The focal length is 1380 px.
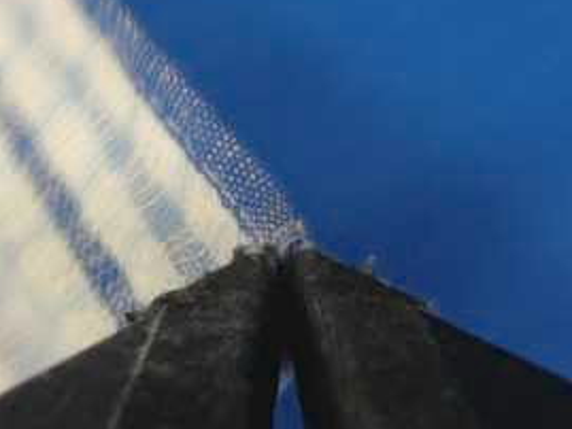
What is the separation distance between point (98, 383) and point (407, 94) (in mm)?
133

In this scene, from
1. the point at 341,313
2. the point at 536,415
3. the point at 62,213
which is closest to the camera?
the point at 536,415

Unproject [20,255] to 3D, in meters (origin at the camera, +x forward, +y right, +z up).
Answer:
(0.213, -0.041, -0.006)

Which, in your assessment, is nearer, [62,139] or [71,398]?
[71,398]

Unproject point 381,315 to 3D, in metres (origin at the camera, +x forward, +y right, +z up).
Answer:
(0.129, 0.009, -0.009)

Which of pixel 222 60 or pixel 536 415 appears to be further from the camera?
pixel 222 60

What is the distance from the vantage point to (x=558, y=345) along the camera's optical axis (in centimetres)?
21.7

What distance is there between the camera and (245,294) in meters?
0.135

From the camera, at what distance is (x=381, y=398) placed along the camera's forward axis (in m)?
0.101

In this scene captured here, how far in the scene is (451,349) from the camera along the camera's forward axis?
0.114 meters

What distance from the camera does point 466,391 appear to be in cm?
10.2

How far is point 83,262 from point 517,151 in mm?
73

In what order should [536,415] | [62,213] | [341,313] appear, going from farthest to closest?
[62,213], [341,313], [536,415]

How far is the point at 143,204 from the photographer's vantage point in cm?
21.6

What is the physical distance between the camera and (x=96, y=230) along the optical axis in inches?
8.44

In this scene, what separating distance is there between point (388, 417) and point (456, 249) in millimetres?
125

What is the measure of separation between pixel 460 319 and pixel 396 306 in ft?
0.296

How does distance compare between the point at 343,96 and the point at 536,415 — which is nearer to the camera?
the point at 536,415

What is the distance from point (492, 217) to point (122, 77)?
6.4cm

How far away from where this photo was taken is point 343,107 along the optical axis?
0.746ft

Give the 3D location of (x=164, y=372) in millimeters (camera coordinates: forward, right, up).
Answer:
(108, -10, -12)

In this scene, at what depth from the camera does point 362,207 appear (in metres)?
0.222
